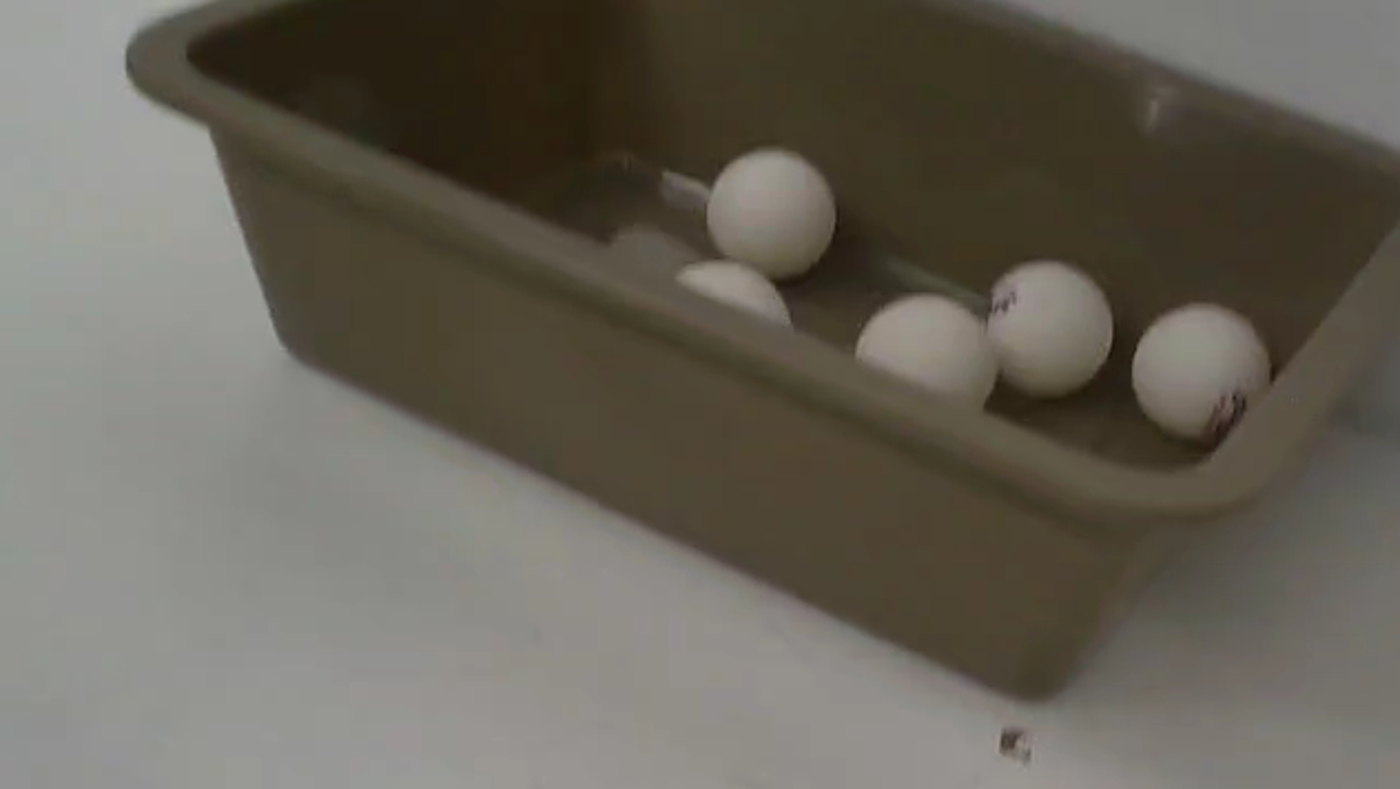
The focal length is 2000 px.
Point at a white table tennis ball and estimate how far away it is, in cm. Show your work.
Pixel: (1199, 351)
Endpoints: (1150, 417), (1246, 322)
Apparent span = √((1246 − 1150)² + (417 − 322)²) = 135 px
Actual span ≈ 3.9 cm
Distance = focal length × actual span ÷ apparent span = 2000 × 3.9 ÷ 135 = 57.8 cm
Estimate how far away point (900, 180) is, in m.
0.65
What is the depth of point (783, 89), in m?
0.65
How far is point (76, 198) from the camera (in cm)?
60.8
